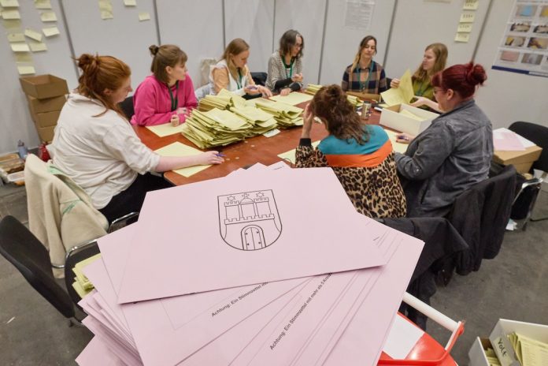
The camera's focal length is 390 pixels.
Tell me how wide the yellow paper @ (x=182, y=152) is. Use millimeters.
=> 168 mm.
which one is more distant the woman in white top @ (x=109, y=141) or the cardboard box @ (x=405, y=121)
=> The cardboard box.
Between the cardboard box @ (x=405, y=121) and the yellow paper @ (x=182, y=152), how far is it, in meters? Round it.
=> 1.47 m.
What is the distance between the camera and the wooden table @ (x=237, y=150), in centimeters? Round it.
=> 229 cm.
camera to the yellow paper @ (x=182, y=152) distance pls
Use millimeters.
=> 2225 mm.
